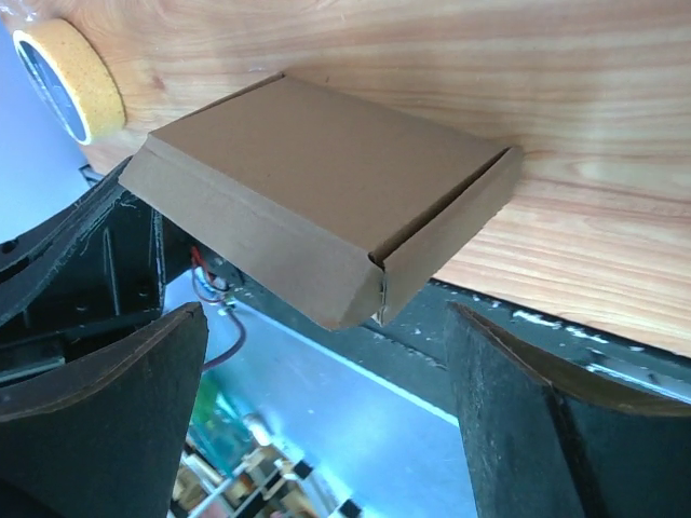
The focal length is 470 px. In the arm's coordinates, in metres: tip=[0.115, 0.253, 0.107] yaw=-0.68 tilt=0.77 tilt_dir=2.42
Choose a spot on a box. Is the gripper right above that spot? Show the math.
Box: at (337, 193)
Going straight down, the gripper lands at: (470, 175)
Error right in the image: about -0.015 m
Error up in the image: about 0.022 m, after correcting for the viewing angle (in raw pixels, the point is below the landing spot)
Image right, in the arm's axes = (cos(yaw), sin(yaw)) = (cos(-0.68), sin(-0.68)) = (0.778, -0.629)
Image up, in the arm's axes = (-sin(yaw), cos(yaw)) = (0.629, 0.778)
Move = error right * image right + error up * image up = -0.015 * (0.778, -0.629) + 0.022 * (0.629, 0.778) = (0.002, 0.027) m
Target = tip + move = (0.115, 0.253) + (0.002, 0.027) = (0.117, 0.280) m
Distance to move = sqrt(0.002^2 + 0.027^2) = 0.027 m
Lined up (within 0.02 m)? 0.027 >= 0.02, so no
